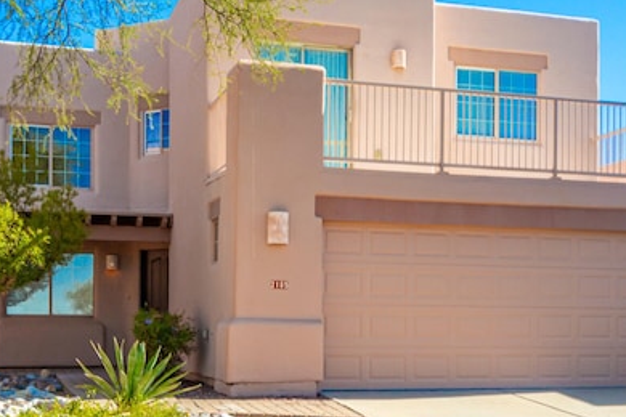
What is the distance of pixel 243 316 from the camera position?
12225 mm

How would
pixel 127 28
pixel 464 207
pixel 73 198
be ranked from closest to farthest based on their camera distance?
pixel 127 28
pixel 464 207
pixel 73 198

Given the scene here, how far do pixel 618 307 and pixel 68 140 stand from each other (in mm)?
10161

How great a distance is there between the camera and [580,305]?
45.5 feet

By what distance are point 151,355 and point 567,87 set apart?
9.31 metres

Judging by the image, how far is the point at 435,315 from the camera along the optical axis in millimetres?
13290

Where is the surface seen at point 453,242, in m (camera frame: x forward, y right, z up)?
(13.47, 1.99, -0.49)

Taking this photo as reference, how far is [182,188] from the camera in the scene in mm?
15942

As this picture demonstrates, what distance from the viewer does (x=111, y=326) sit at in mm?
18110

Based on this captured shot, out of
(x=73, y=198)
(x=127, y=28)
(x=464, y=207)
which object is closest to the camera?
(x=127, y=28)

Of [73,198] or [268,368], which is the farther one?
[73,198]

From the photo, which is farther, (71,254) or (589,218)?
(71,254)

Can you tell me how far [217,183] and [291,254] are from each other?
1.76 meters

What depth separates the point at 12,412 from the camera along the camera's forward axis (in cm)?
907

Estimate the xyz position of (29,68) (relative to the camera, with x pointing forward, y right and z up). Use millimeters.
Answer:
(11229, -3345, 1658)

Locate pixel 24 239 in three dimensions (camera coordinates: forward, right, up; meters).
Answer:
(13.80, -4.18, -0.45)

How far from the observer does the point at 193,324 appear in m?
14.3

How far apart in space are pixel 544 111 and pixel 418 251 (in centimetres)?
533

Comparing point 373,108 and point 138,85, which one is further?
point 373,108

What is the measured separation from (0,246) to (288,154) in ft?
14.5

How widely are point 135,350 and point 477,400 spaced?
5006mm

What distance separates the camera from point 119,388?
9147 millimetres

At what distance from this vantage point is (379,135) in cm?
1493
